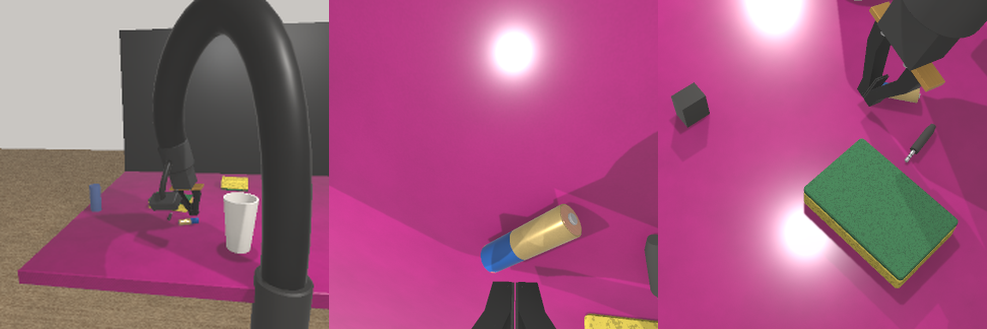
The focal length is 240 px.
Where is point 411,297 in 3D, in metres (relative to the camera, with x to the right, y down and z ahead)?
(-0.062, 0.102, 0.190)

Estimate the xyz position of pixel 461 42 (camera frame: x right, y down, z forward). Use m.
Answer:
(-0.010, -0.038, 0.076)

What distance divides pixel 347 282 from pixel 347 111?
16.5cm

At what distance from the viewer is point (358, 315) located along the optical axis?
0.243 metres

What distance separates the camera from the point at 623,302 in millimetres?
126

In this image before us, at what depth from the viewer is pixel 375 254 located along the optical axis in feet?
0.546

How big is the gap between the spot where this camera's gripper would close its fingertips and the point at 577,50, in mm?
109

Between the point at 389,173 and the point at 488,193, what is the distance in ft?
0.162

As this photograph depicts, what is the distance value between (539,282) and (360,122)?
122mm

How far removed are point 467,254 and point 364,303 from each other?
146mm

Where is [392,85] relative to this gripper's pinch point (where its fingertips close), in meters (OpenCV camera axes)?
(-0.048, -0.092, -0.025)

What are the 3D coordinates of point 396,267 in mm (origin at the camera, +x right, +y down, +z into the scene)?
(-66, 70, 169)

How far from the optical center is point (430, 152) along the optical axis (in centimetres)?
10.4

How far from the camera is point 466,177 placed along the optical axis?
10.7 cm

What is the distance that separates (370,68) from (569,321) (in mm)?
175

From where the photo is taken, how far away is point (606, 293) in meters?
0.126

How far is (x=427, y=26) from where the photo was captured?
7.7 cm

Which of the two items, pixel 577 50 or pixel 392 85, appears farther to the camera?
pixel 392 85

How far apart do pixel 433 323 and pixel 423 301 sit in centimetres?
3.5

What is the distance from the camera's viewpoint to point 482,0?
0.224 feet

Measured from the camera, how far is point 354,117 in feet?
0.346
